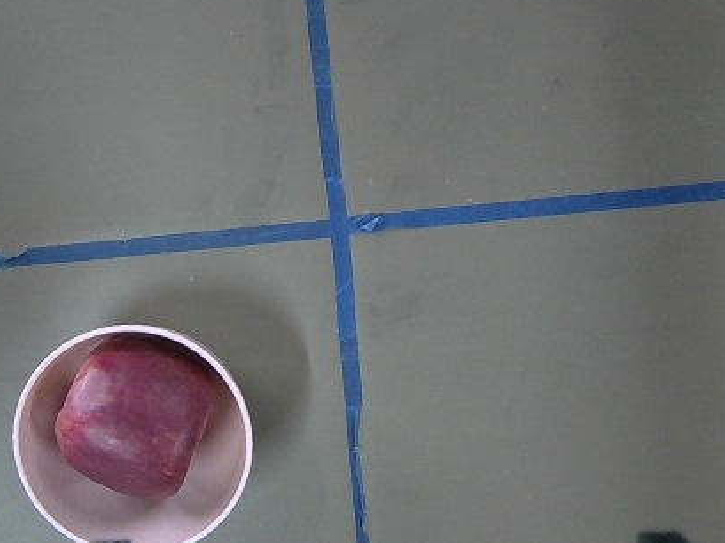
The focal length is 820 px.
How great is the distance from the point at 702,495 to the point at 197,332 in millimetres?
299

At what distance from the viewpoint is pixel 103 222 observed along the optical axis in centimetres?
44.6

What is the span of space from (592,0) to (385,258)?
17.4cm

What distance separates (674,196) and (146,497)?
0.32 meters

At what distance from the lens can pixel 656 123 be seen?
1.469ft

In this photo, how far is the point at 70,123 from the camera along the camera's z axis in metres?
0.44

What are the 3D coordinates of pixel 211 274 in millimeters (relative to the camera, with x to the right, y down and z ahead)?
(-83, 1, 452)

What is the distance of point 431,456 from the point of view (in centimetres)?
46.8

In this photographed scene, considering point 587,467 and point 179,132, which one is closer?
point 179,132

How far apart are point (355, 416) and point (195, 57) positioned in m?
0.21

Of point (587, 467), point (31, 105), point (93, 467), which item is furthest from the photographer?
point (587, 467)

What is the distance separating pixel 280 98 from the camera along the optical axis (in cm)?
43.9

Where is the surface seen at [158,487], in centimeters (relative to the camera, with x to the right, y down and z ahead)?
(-10.3, 10.9, 41.3)

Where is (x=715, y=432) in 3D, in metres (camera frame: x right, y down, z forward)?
(0.196, 0.089, 0.471)

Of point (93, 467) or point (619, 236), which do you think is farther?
point (619, 236)

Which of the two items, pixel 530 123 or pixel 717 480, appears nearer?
pixel 530 123

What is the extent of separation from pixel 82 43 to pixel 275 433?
0.24 meters

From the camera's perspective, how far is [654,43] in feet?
1.45

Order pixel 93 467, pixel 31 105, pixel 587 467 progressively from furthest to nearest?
pixel 587 467, pixel 31 105, pixel 93 467

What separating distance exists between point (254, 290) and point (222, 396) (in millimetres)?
61

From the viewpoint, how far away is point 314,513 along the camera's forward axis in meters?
0.47

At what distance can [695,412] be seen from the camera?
18.48 inches

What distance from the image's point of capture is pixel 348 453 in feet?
1.53
